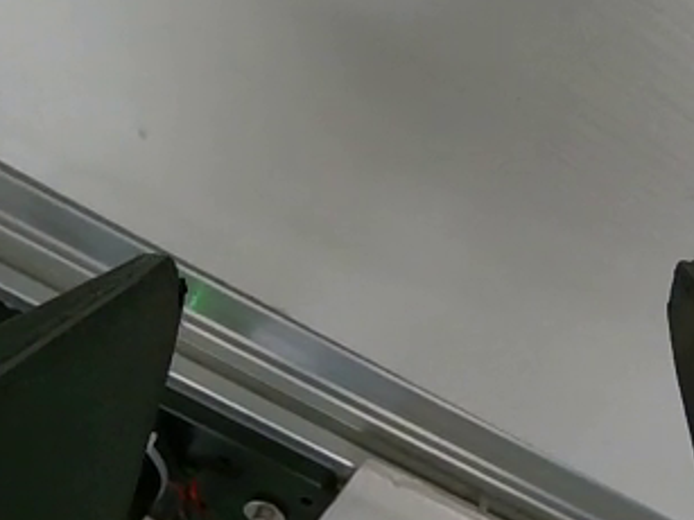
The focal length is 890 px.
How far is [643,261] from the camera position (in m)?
0.283

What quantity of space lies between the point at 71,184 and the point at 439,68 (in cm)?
15.5

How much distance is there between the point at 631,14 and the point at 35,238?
9.84 inches

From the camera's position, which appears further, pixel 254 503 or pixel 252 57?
pixel 254 503

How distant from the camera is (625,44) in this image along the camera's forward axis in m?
0.240

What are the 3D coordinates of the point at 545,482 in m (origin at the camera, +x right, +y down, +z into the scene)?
(0.082, 0.091, 0.365)

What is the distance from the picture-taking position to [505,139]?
27.2 cm

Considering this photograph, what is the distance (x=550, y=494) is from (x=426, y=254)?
0.417 ft

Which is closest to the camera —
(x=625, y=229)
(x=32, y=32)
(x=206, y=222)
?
(x=625, y=229)

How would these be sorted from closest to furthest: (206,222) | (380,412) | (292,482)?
(206,222) → (380,412) → (292,482)

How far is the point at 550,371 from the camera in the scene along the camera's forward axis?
1.070ft

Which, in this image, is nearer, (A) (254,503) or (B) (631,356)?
(B) (631,356)

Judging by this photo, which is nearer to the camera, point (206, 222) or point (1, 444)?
point (1, 444)

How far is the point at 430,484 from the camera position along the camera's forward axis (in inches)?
15.27

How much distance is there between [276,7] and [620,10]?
10.3cm

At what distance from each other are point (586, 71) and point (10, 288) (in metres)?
0.260

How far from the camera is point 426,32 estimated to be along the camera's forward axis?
0.258 meters

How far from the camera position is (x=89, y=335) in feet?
0.402

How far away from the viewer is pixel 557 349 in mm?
318

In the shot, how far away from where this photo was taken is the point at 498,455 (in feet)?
1.191

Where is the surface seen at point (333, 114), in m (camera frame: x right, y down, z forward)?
(-0.004, -0.047, 0.287)

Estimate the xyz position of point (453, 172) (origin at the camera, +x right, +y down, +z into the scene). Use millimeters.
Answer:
(35, -28, 286)

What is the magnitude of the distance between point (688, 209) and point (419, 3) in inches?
4.12
